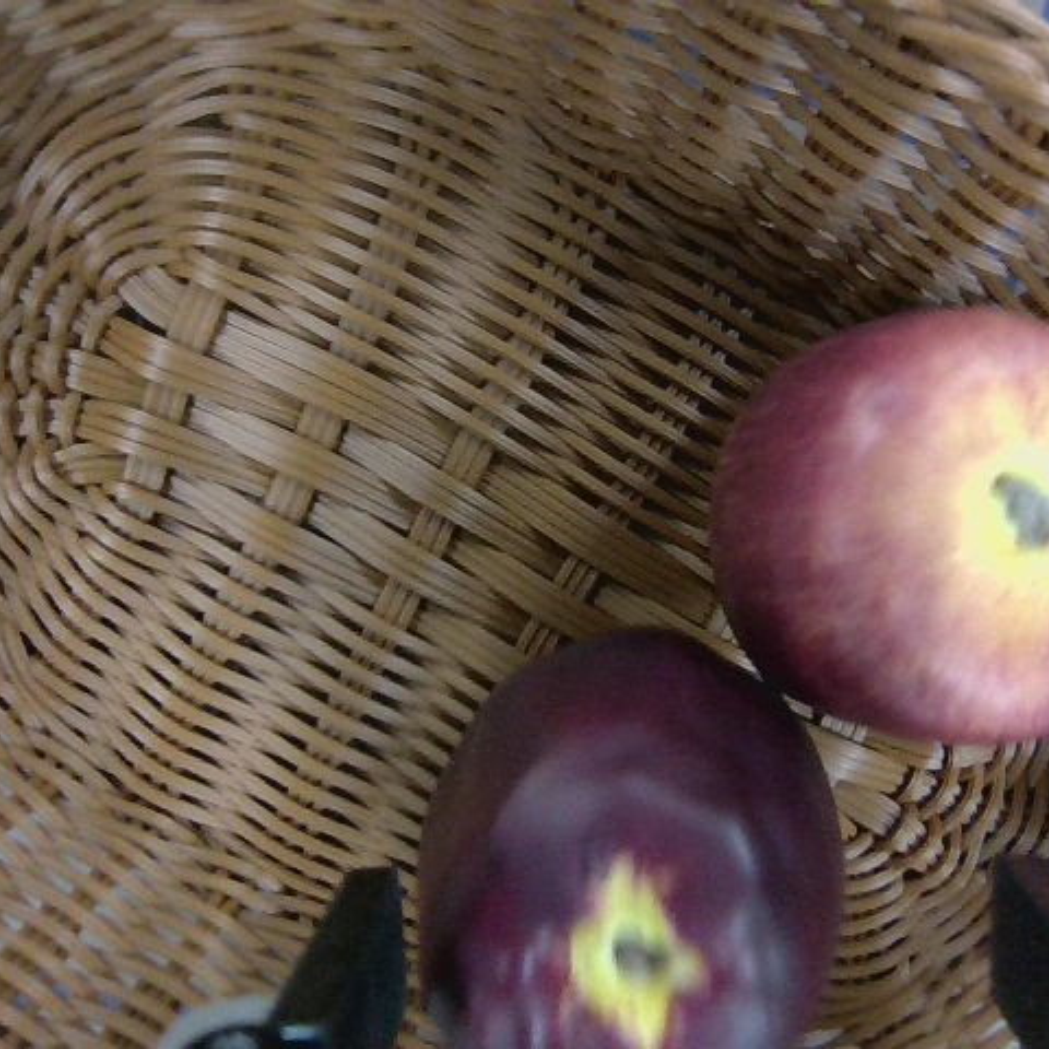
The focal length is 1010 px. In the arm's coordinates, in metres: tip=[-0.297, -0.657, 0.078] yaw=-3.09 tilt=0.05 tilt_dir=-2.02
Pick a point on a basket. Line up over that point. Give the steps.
Basket: at (346, 328)
Spot straight below the gripper: (693, 897)
Offset right in the image ≈ -0.066 m
Offset up in the image ≈ 0.098 m
Image right, in the arm's axes = (cos(yaw), sin(yaw)) = (cos(-3.09), sin(-3.09)) = (-0.999, -0.052)
Image up, in the arm's axes = (-sin(yaw), cos(yaw)) = (0.052, -0.999)
Move = offset right × image right + offset up × image up = -0.066 × (-0.999, -0.052) + 0.098 × (0.052, -0.999) = (0.071, -0.094) m
New position = tip + move = (-0.297, -0.657) + (0.071, -0.094) = (-0.226, -0.751) m
Distance to move = √(0.071² + (-0.094)²) = 0.118 m
Lined up to begin with (within 0.02 m)? 0.118 ≥ 0.02, so no
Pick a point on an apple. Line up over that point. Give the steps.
Apple: at (953, 536)
Spot straight below the gripper: (693, 897)
Offset right in the image ≈ 0.038 m
Offset up in the image ≈ 0.057 m
Image right, in the arm's axes = (cos(yaw), sin(yaw)) = (cos(-3.09), sin(-3.09)) = (-0.999, -0.052)
Image up, in the arm's axes = (-sin(yaw), cos(yaw)) = (0.052, -0.999)
Move = offset right × image right + offset up × image up = 0.038 × (-0.999, -0.052) + 0.057 × (0.052, -0.999) = (-0.035, -0.059) m
New position = tip + move = (-0.297, -0.657) + (-0.035, -0.059) = (-0.332, -0.716) m
Distance to move = √((-0.035)² + (-0.059)²) = 0.069 m
Lined up to begin with (within 0.02 m)? 0.069 ≥ 0.02, so no
